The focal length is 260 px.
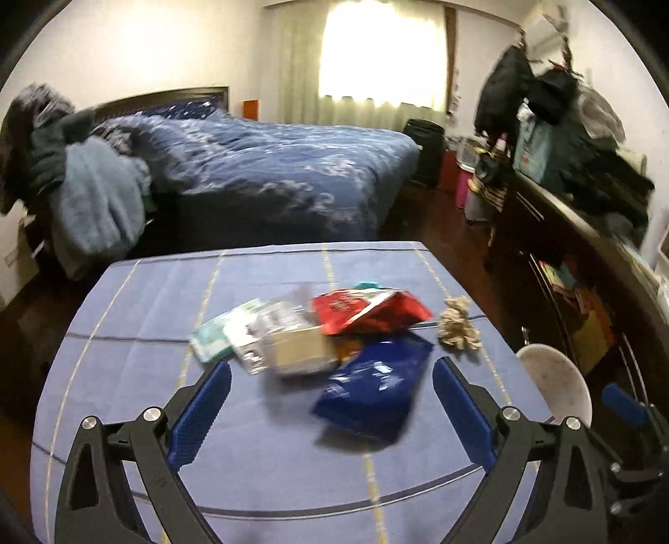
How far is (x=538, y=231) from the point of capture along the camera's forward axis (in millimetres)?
730

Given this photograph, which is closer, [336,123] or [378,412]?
[378,412]

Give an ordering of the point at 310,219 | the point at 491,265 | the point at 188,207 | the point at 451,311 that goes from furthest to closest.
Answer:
the point at 491,265, the point at 188,207, the point at 310,219, the point at 451,311

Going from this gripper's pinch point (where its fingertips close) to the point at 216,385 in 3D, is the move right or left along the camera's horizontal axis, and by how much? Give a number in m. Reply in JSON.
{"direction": "left", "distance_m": 0.046}

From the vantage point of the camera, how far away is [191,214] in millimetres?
618

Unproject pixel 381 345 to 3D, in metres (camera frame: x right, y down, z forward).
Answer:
(0.046, 0.052, 0.224)

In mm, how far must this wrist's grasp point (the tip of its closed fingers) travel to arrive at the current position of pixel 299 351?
86

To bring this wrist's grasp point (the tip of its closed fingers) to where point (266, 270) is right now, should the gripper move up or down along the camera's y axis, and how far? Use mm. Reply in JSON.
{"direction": "up", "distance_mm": 58}

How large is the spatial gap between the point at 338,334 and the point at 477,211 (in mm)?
2126

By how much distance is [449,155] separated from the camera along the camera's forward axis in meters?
2.237

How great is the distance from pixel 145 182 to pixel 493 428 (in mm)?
858

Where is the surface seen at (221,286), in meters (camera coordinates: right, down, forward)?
(-0.141, -0.002, 0.312)

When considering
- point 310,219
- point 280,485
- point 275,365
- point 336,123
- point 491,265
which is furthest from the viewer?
point 336,123

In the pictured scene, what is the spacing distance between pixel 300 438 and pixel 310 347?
3.07 inches

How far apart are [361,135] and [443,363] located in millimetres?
1325

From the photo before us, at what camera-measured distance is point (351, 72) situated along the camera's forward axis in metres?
2.246

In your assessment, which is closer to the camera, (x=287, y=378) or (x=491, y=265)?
(x=287, y=378)

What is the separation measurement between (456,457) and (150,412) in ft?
0.708

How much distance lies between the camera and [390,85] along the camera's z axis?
222.0cm

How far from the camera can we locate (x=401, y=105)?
232.2 centimetres

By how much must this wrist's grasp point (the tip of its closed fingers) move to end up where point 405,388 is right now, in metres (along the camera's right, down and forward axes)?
(0.057, 0.042, 0.048)

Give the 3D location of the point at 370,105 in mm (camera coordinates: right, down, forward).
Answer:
(469, -2145, 2444)

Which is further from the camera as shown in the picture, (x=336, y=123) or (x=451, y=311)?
(x=336, y=123)

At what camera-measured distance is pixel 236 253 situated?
1.227 feet

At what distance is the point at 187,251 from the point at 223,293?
527 mm

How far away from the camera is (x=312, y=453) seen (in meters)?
0.166

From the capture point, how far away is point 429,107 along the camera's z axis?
2221 mm
